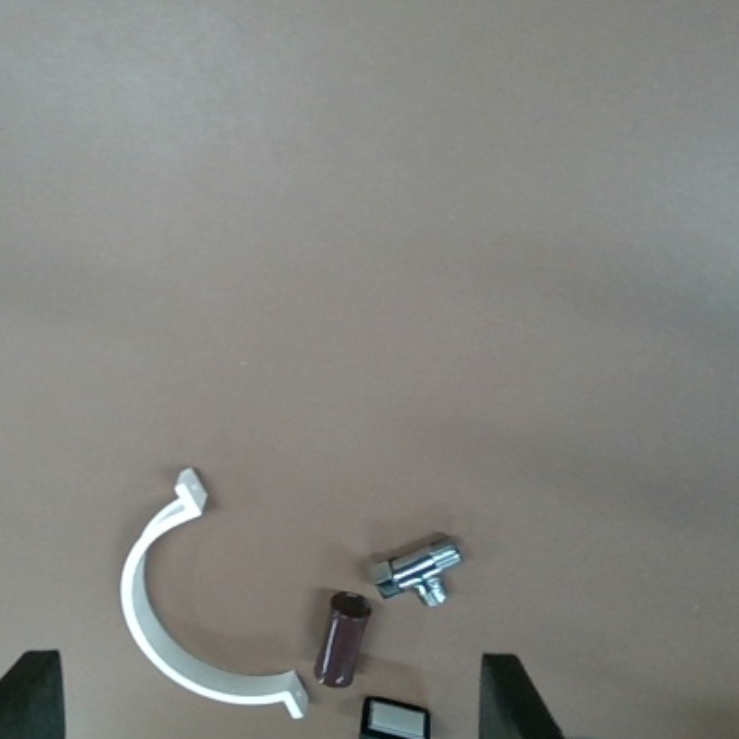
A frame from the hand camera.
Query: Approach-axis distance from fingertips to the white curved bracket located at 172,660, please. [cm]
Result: 34.8 cm from the fingertips.
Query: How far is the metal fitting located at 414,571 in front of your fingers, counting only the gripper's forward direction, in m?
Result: The metal fitting located at 414,571: 0.304 m.
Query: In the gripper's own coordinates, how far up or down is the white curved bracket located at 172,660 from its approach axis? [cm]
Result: Go 14.3 cm down.
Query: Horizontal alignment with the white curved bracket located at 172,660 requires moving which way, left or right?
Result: I'd say left.
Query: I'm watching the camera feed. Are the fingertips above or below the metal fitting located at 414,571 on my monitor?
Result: The fingertips appear below the metal fitting located at 414,571 in the camera image.
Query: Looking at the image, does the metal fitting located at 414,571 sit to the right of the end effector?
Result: yes
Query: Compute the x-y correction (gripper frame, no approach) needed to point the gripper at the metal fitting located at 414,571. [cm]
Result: It's 7.5 cm right and 6.2 cm down in the gripper's frame.
